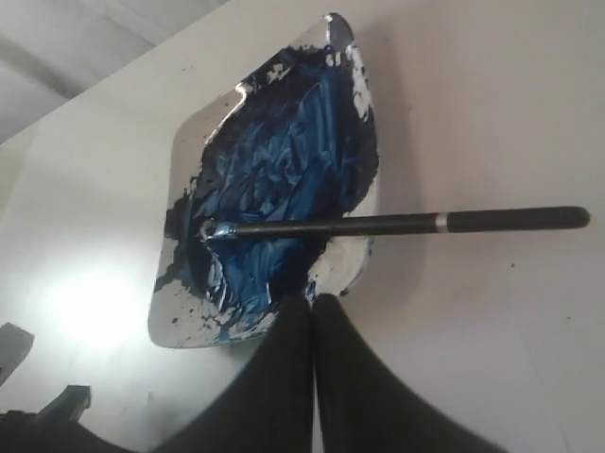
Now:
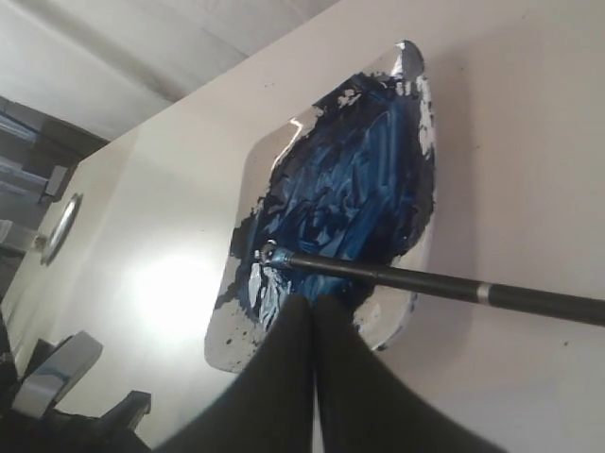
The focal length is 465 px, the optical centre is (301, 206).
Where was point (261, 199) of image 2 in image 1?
[194, 179]
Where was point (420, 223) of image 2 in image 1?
[366, 178]
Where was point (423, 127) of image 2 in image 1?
[357, 93]
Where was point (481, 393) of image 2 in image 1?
[436, 319]
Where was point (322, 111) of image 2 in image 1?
[252, 87]
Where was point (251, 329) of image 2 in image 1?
[199, 306]
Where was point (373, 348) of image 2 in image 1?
[338, 297]
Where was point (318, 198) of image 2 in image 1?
[256, 171]
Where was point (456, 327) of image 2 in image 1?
[407, 266]
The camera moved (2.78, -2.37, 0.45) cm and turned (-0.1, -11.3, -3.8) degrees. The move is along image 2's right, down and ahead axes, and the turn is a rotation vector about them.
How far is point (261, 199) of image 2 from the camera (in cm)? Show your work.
Same point in image 1: (194, 179)
Lens distortion: small
Without the rotation = (194, 179) rotated by (0.1, 11.3, 3.8) degrees = (289, 175)
Parallax in x = 289 - 261 = 28 px
Pixels from centre = 289 - 301 = -12 px
Depth = (focal length * move right - pixels from centre * move ahead) / parallax = (465 * 2.78 - (-12) * 0.45) / 28 = (1292.7 - (-5.4)) / 28 = 1298.1 / 28 = 46.4 cm
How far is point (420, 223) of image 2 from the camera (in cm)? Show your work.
Same point in image 1: (366, 178)
Lens distortion: small
Without the rotation = (366, 178) rotated by (0.1, 11.3, 3.8) degrees = (465, 184)
Parallax in x = 465 - 420 = 45 px
Pixels from centre = 465 - 301 = 164 px
Depth = (focal length * move right - pixels from centre * move ahead) / parallax = (465 * 2.78 - 164 * 0.45) / 45 = (1292.7 - 73.8) / 45 = 1218.9 / 45 = 27.1 cm
